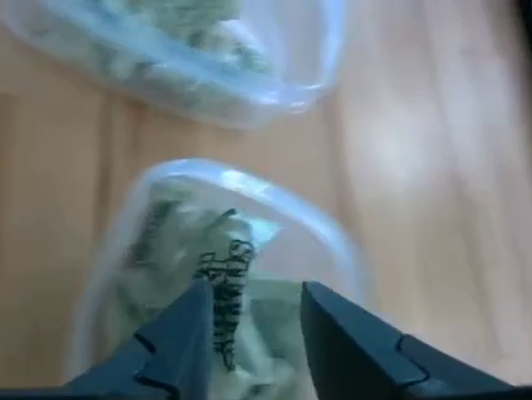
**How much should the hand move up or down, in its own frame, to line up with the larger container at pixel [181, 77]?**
Up by 5.4 centimetres.

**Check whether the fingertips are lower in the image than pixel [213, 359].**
No.

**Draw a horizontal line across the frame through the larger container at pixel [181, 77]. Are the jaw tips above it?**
No.

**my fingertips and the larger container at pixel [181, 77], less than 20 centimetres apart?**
Yes.

